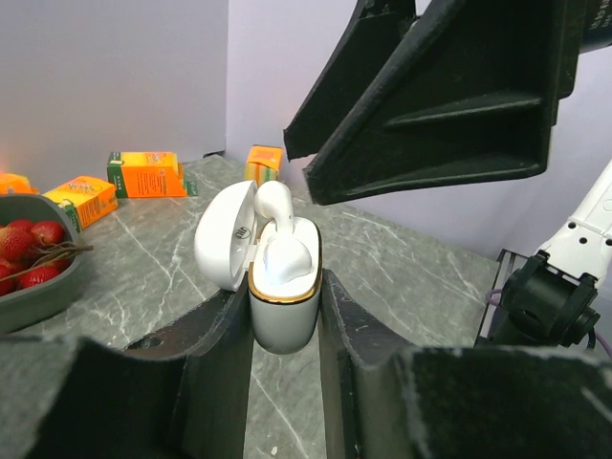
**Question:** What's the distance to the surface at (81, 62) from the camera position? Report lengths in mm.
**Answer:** 647 millimetres from the camera.

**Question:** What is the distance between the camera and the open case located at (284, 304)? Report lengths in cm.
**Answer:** Estimated at 10.5 centimetres.

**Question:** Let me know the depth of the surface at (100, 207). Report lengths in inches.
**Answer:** I'd estimate 25.2 inches.

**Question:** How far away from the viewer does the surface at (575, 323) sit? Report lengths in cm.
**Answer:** Its depth is about 37.5 centimetres.

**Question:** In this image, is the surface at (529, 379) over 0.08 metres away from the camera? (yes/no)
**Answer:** No

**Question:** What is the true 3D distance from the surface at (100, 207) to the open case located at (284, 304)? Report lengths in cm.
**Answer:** approx 63.9 centimetres

